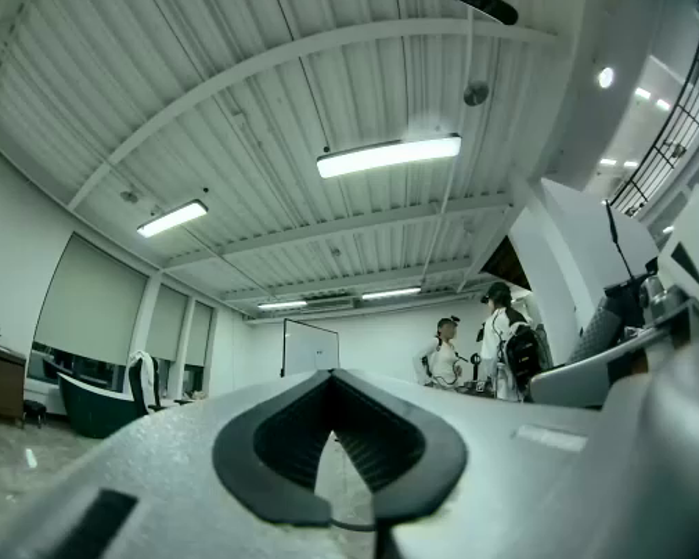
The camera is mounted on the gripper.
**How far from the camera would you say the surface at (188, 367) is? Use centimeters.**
370.7 cm

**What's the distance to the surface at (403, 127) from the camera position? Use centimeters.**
163.3 cm

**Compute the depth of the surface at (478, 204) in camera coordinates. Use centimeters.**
243.3 cm

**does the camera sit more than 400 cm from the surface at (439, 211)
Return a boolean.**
False

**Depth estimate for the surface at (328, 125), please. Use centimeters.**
155.3 cm

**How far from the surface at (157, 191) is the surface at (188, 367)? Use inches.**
150.6 in

